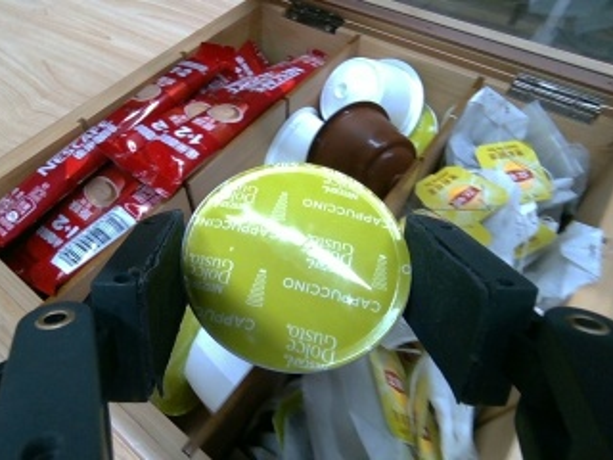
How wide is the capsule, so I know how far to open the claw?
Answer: around 1.8 inches
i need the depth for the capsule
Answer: around 3.3 inches
